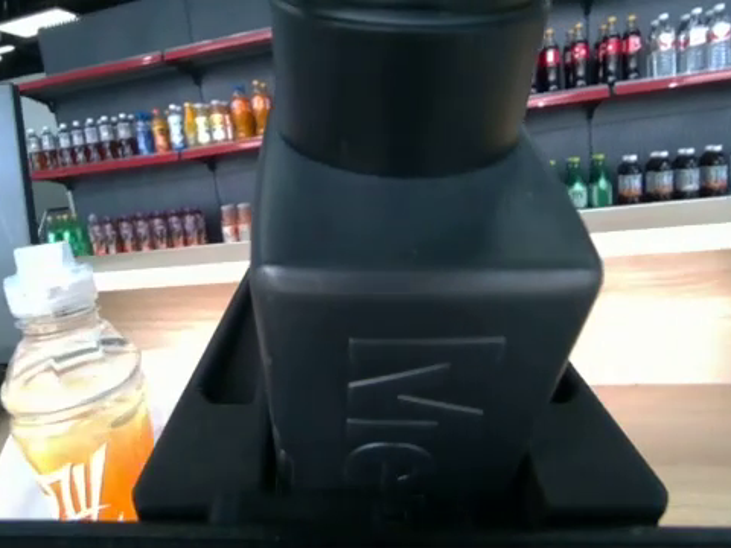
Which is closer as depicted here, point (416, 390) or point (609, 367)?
point (416, 390)

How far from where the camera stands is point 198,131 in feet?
5.441

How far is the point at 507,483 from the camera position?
2.96 inches

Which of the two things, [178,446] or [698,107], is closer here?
[178,446]

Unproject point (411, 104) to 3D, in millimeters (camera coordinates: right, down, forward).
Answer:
(5, -18, 52)

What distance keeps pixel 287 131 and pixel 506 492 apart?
6.2 cm

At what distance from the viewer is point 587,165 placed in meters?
1.671

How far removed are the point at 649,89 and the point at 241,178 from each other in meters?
1.365

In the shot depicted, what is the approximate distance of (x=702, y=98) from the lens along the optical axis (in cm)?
158.9

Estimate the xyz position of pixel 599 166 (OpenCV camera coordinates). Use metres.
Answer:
(0.729, -0.336, 1.599)

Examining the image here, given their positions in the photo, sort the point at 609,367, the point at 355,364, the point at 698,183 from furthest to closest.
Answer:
the point at 698,183
the point at 609,367
the point at 355,364

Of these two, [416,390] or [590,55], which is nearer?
[416,390]

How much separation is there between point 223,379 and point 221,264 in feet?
1.344

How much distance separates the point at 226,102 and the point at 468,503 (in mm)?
1793

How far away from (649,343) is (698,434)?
0.099 meters

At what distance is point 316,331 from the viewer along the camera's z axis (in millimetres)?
53

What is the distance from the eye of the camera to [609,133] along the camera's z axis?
1658 millimetres

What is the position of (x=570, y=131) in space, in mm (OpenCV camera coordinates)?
(673, -471, 1681)

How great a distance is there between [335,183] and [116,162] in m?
1.799

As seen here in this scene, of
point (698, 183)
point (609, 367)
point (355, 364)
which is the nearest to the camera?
point (355, 364)

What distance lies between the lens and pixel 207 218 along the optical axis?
182.6 centimetres

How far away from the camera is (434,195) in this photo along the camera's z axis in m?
0.057

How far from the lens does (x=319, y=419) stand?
0.064 meters
